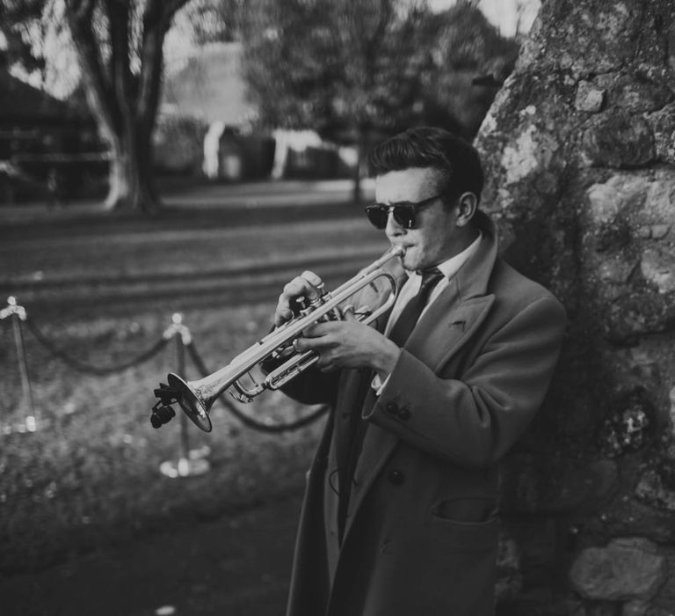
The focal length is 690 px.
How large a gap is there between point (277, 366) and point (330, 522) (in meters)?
0.58

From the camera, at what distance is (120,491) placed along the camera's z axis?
491 cm

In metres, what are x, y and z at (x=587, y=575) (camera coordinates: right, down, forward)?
(1.02, 1.09, 2.83)

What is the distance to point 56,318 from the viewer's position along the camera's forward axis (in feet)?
30.3

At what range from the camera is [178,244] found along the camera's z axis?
1551cm

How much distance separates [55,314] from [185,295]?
1.95 m

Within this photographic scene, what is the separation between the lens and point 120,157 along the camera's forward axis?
20938 millimetres

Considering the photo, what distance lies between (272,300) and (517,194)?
787 centimetres

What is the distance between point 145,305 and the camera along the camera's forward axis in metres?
9.93

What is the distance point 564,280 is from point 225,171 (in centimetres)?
4384

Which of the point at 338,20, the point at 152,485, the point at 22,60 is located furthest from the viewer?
the point at 338,20

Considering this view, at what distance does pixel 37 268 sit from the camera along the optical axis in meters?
12.4

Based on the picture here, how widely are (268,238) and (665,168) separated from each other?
48.5 feet

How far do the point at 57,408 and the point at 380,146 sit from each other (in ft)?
16.6

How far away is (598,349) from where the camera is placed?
8.96ft

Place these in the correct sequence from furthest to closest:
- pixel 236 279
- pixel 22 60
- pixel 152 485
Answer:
pixel 236 279, pixel 22 60, pixel 152 485

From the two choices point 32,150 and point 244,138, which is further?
point 244,138

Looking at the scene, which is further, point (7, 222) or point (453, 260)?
point (7, 222)

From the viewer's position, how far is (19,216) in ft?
68.3

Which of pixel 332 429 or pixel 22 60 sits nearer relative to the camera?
pixel 332 429

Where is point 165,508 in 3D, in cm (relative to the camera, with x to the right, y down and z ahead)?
(-116, 135, 470)

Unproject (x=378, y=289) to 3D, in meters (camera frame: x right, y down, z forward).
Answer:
(0.15, -0.07, 2.57)

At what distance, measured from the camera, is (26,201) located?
26172 millimetres
